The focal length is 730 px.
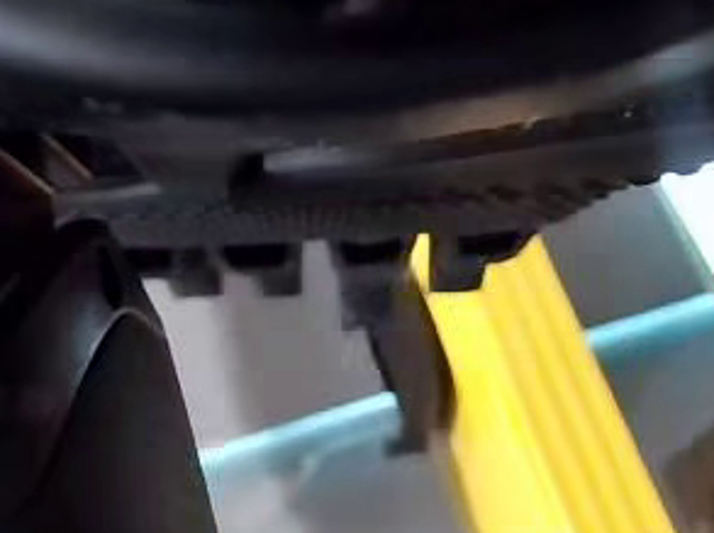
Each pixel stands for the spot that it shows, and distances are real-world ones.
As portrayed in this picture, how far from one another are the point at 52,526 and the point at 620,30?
0.178ft

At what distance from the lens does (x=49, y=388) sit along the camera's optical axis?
57 mm

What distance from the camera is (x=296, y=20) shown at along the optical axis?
0.048 meters

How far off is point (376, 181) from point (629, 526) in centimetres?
32.0

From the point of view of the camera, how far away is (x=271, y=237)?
89 millimetres

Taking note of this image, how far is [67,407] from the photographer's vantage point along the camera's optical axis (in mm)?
58

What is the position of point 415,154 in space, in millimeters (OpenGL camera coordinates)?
(5, 10, -70)

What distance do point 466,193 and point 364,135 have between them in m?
0.031

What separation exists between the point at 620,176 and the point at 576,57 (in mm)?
30

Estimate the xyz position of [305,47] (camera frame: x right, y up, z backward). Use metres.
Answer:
(-0.003, 0.014, -0.049)

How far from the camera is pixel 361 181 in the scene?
0.248ft

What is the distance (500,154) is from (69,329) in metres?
0.042

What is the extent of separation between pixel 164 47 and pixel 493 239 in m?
0.081

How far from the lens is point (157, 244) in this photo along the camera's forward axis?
9.2cm

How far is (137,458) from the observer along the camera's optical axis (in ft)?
0.216

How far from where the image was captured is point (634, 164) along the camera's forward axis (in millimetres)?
74

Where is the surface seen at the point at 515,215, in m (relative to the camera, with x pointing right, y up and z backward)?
(0.019, 0.006, -0.098)

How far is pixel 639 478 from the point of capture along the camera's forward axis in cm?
35.1
